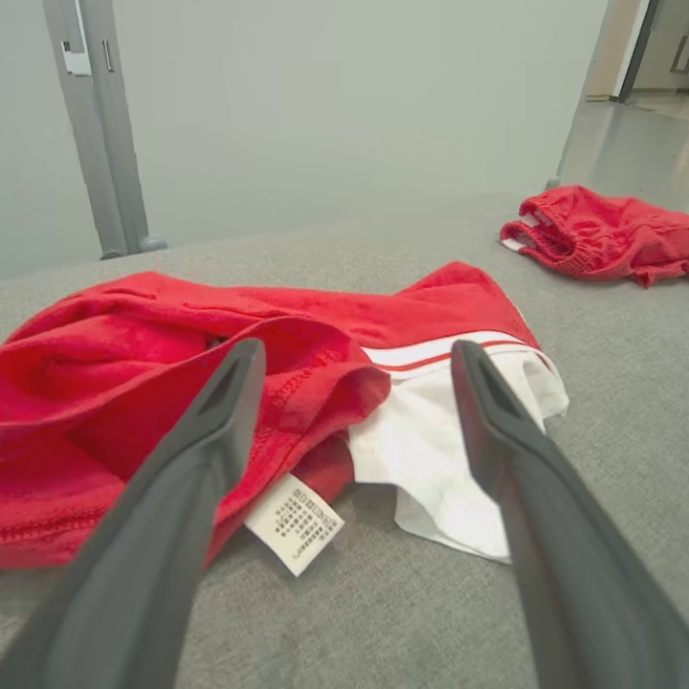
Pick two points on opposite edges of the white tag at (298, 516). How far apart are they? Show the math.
Physical size ≈ 2.5 cm
Opposite edges: (269, 546), (319, 496)
Size in the image = √((319 − 269)² + (546 − 496)²) = 71 px
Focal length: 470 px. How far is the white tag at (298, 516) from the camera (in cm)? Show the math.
Distance from the camera = focal length × physical size / size in the image = 470 × 2.5 / 71 = 16.5 cm
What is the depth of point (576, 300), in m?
0.36
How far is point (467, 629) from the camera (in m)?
0.17
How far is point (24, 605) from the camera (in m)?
0.16
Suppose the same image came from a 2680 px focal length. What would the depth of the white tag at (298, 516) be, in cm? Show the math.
Distance from the camera = focal length × physical size / size in the image = 2680 × 2.5 / 71 = 94.4 cm
